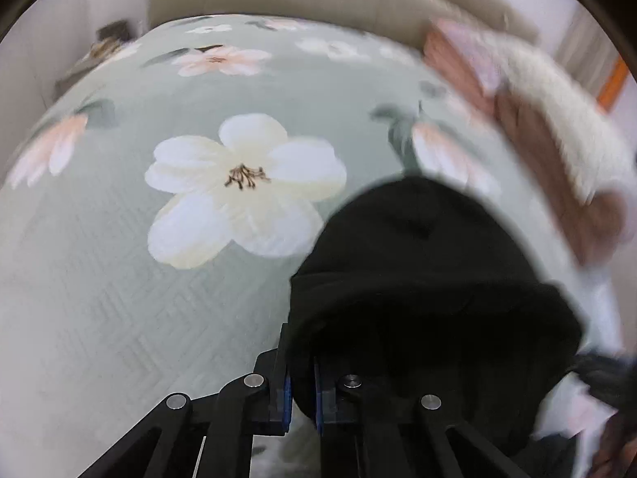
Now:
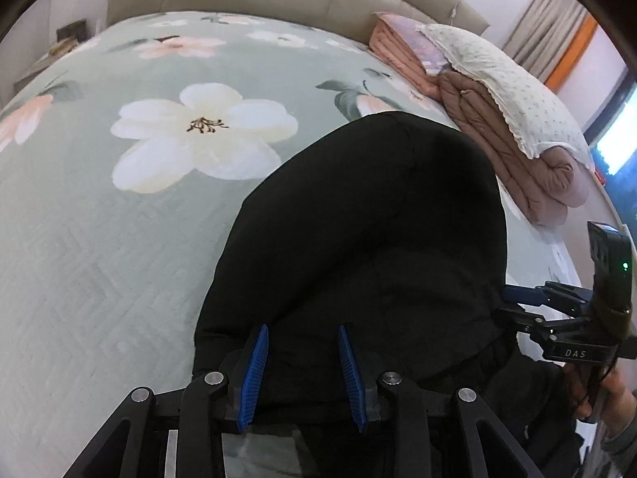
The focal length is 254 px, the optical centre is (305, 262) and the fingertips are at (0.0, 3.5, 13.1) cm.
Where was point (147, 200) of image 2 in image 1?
[183, 278]
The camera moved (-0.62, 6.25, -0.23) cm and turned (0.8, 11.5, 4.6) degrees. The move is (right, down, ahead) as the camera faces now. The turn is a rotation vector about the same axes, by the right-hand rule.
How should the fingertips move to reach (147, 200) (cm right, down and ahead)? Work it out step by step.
In image 1: (183, 278)
Lens distortion: too large to triangulate
Estimated depth ≈ 14.4 cm
Right of the camera ≈ -10.7 cm
Down from the camera ≈ -4.2 cm
From the fingertips = (right, down, depth) - fingertips = (-10.7, -4.2, 14.4) - (0.0, 3.5, 13.1) = (-10.7, -7.7, 1.3) cm
Would the fingertips close on that exact spot? no
